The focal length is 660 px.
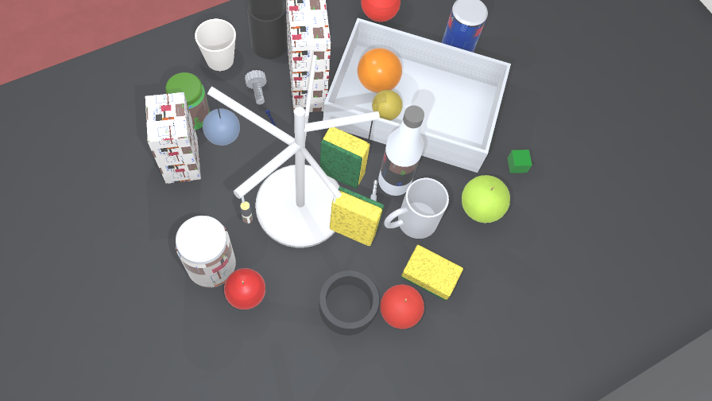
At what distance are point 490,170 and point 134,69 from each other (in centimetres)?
69.6

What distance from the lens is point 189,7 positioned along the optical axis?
7.992 ft

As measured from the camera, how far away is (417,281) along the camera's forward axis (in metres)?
1.100

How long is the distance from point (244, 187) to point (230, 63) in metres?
0.444

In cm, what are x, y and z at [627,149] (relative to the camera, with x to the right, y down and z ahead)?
(51.8, -9.8, 126.2)

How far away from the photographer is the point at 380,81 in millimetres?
1207

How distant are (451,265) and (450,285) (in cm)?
3.5

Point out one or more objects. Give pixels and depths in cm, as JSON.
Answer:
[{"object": "ball", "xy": [221, 126], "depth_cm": 99.3}, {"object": "cube", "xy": [519, 161], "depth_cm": 119.7}, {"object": "sponge", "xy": [355, 216], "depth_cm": 93.1}]

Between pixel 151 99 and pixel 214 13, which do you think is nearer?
pixel 151 99

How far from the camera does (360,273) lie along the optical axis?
1073mm

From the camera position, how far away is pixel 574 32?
4.483 ft

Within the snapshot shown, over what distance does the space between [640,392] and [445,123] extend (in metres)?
0.583

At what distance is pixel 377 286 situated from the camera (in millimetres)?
1115

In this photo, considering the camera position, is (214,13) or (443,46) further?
(214,13)

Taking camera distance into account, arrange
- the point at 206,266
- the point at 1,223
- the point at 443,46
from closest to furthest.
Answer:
the point at 206,266, the point at 1,223, the point at 443,46

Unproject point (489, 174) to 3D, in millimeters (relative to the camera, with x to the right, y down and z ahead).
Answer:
(247, -48, 1218)

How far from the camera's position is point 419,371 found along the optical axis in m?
1.064

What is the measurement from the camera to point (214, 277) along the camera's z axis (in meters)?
1.044
